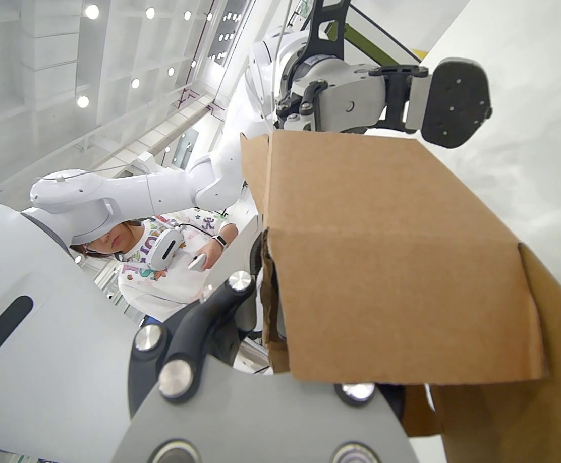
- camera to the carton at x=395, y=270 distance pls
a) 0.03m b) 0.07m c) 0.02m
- b)
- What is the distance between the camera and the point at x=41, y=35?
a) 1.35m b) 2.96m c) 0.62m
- b)
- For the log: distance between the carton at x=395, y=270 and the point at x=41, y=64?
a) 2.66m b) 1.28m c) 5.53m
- c)
